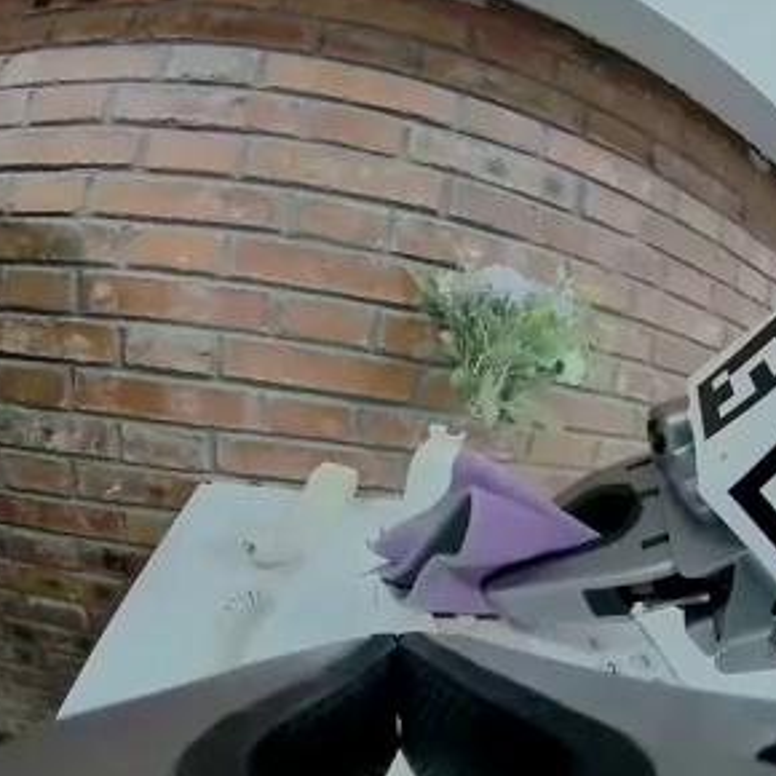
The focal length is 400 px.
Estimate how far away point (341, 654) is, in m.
0.096
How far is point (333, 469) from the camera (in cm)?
46.7
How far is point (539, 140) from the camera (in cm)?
44.7
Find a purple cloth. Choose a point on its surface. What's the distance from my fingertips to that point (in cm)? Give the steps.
Where the fingertips would meet: pixel (415, 623), depth ≈ 11.0 cm
Purple cloth: pixel (488, 525), depth ≈ 19.1 cm
Ahead = object depth - fingertip depth = 19.1 - 11.0 = 8.1 cm
Right of the fingertips ≈ 4.1 cm
Down from the fingertips ≈ -1.1 cm
Straight-line distance = √(ahead² + right² + down²) = √(8.1² + 4.1² + (-1.1)²) = 9.1 cm
